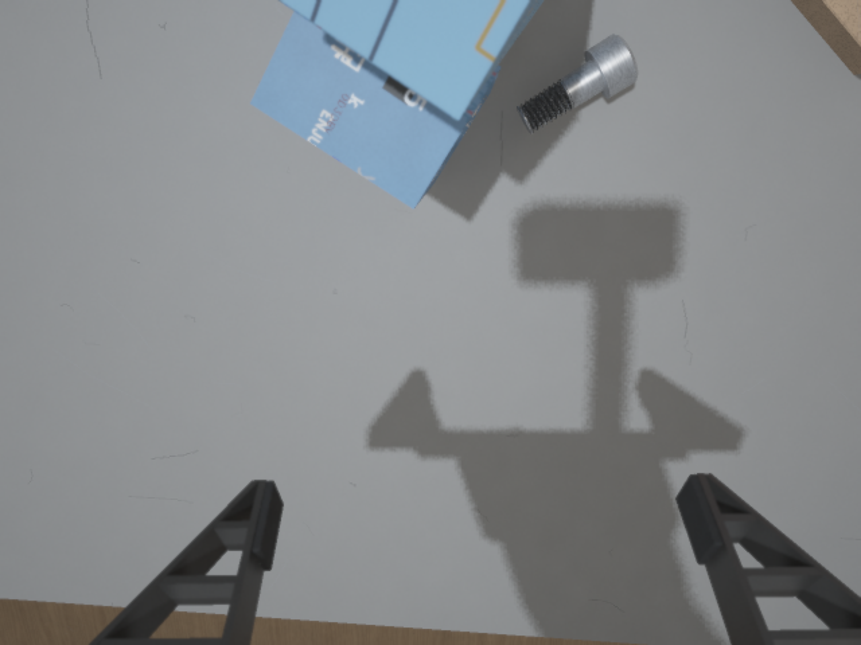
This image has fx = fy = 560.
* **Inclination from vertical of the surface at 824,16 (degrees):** 0 deg
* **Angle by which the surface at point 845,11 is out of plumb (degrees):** 89 deg
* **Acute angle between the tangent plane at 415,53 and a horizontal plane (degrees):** 24 deg
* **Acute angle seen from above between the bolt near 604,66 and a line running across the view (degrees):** 31 deg
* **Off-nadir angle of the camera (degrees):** 19 deg
